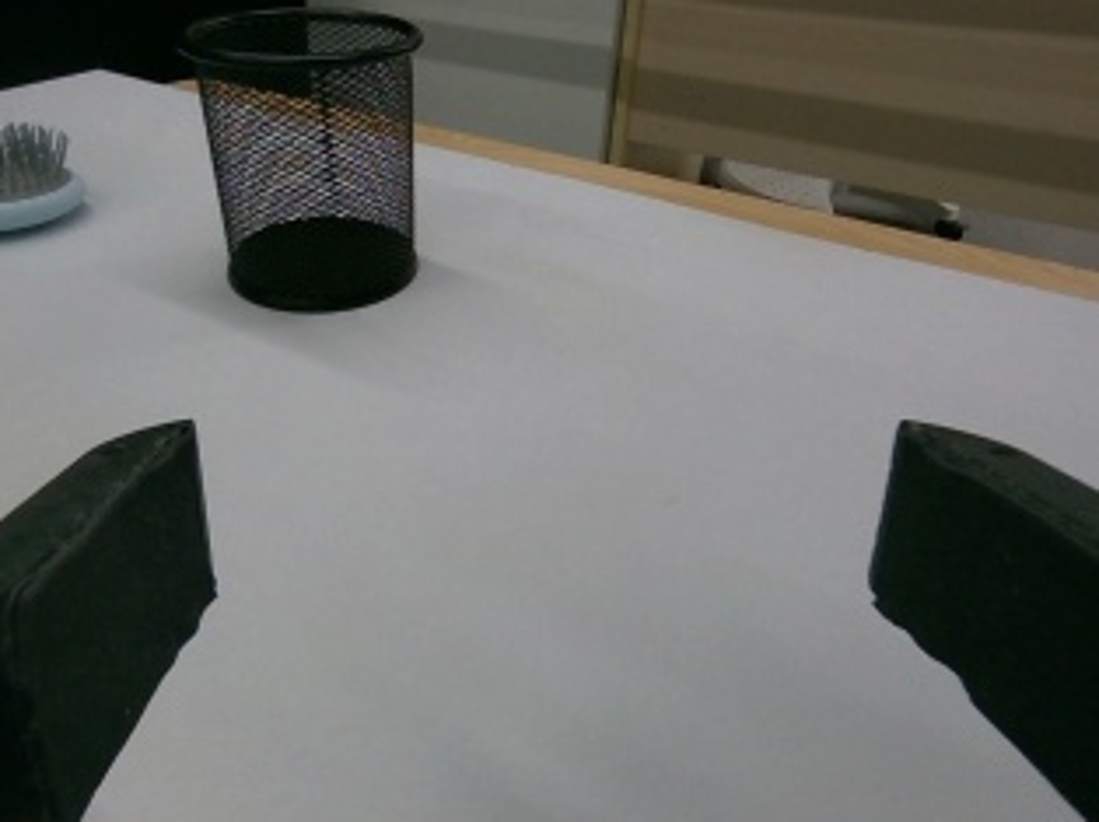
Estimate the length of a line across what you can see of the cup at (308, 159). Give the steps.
Real size ≈ 7.6 cm
Opposite edges: (211, 159), (411, 159)
Size in the image = 411 − 211 = 200 px
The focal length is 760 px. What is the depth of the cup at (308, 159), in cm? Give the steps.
Depth = focal length × real size / size in the image = 760 × 7.6 / 200 = 28.9 cm
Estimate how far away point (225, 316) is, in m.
0.306
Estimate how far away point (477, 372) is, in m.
0.274
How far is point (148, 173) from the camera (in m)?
0.439
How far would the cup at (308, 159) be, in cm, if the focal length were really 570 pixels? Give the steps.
Depth = focal length × real size / size in the image = 570 × 7.6 / 200 = 21.7 cm
